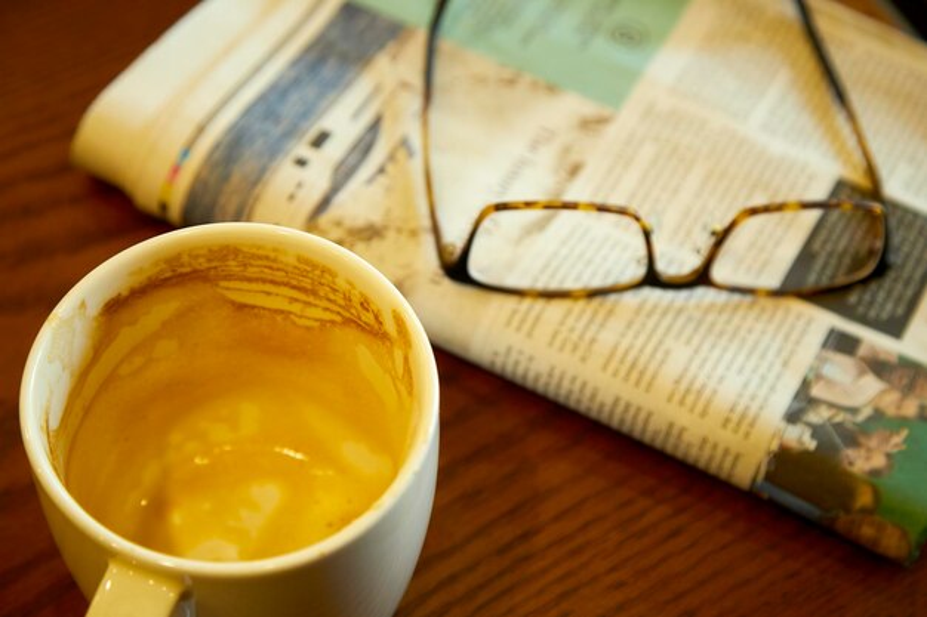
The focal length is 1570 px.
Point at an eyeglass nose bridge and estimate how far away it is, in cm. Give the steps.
Pixel: (684, 277)
Edges: (644, 272), (714, 258)
Size in the image = sqrt((714 - 644)**2 + (272 - 258)**2) = 71 px
True size ~ 2.0 cm
Distance from the camera = focal length * true size / size in the image = 1570 * 2.0 / 71 = 44.2 cm
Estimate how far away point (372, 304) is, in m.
0.35
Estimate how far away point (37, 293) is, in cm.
43.2
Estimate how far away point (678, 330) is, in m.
0.44
